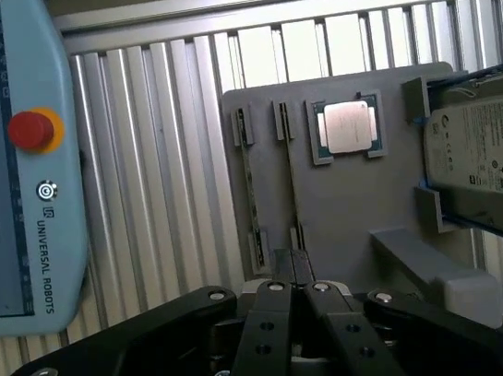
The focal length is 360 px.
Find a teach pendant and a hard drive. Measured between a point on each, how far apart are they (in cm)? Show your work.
Teach pendant: at (9, 165), depth ≈ 29.7 cm
Hard drive: at (485, 149), depth ≈ 23.4 cm
Difference across the image ≈ 35.3 cm
Depth difference = 29.7 - 23.4 = 6.3 cm
Distance = √(difference across the image² + depth difference²) = √(35.3² + 6.3²) = 35.9 cm
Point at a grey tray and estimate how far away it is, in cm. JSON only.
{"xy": [351, 219], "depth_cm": 32.7}
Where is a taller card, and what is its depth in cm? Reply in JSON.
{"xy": [247, 182], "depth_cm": 31.9}
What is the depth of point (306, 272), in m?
0.13
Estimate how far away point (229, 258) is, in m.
0.34
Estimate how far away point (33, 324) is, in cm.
30.2
